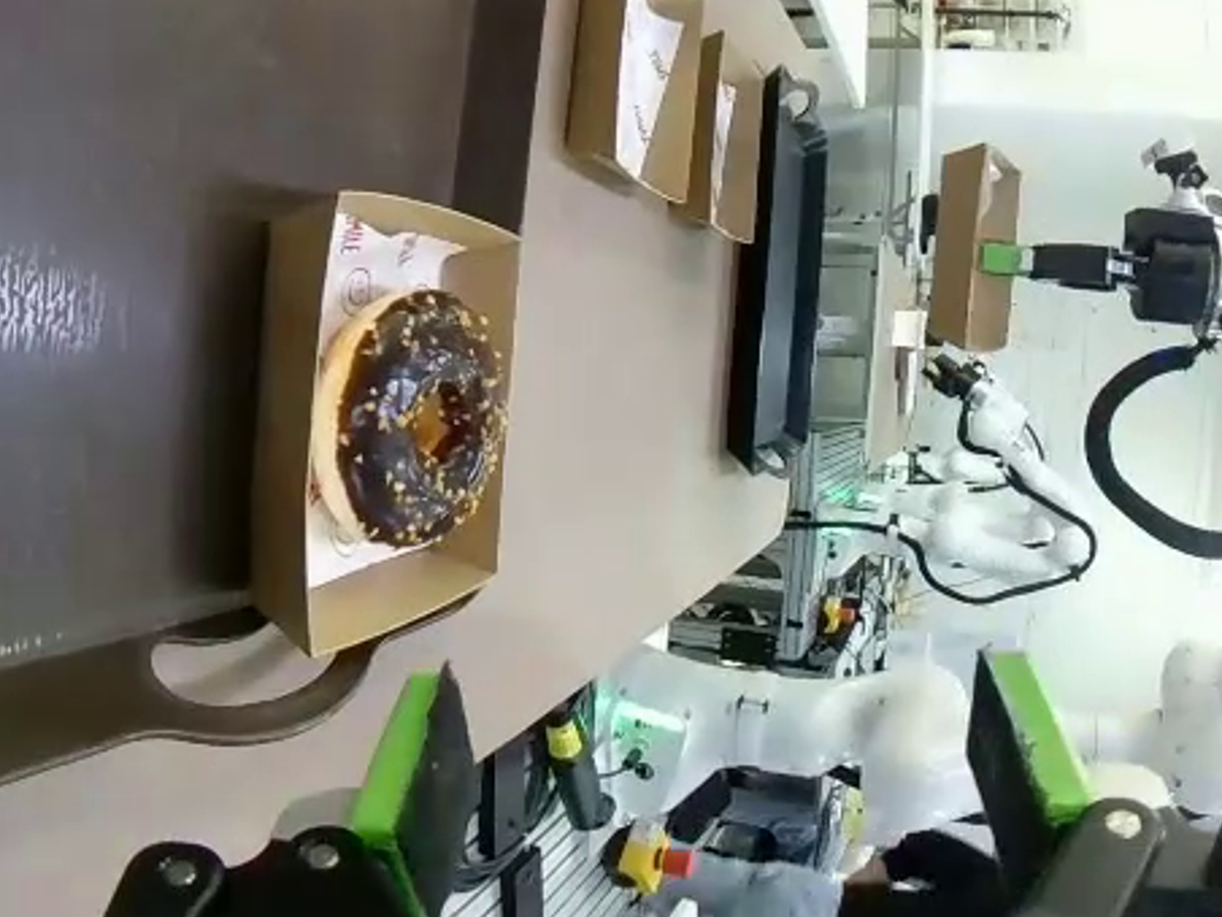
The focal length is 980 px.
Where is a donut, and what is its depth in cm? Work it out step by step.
Pixel: (409, 407)
Edges: (408, 293), (408, 545)
Apparent size = 545 - 293 = 252 px
Real size ~ 8.8 cm
Distance from the camera = focal length * real size / apparent size = 980 * 8.8 / 252 = 34.2 cm
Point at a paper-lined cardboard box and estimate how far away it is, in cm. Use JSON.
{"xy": [615, 82], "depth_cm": 50.7}
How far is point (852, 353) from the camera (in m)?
2.665
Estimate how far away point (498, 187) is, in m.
0.404
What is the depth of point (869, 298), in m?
2.614
